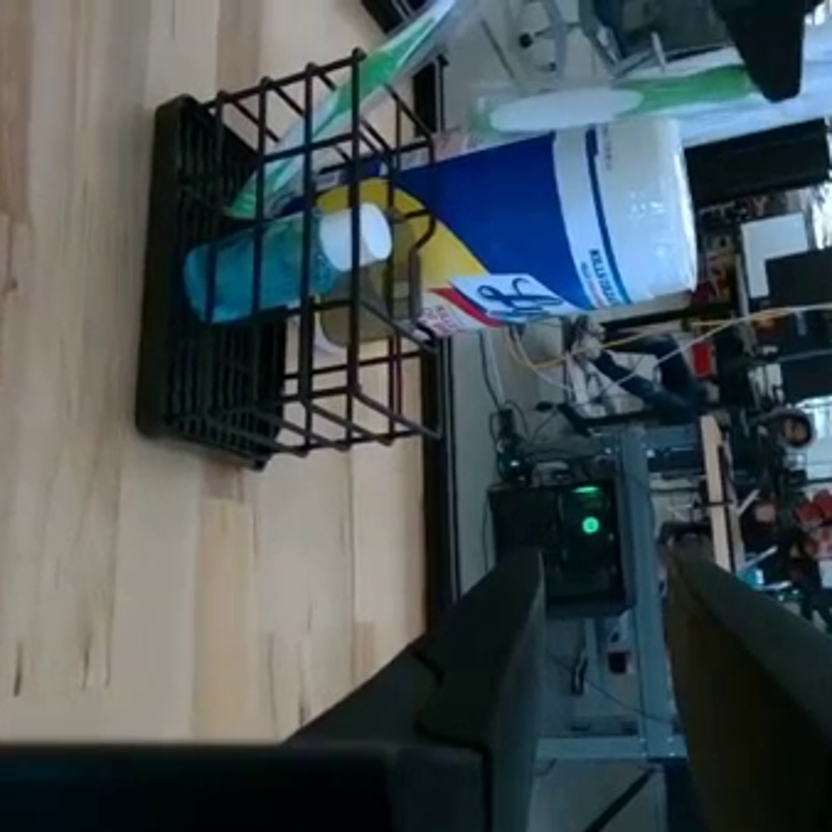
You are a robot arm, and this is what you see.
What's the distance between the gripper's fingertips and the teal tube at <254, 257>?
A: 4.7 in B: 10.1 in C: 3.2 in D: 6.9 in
B: 10.1 in
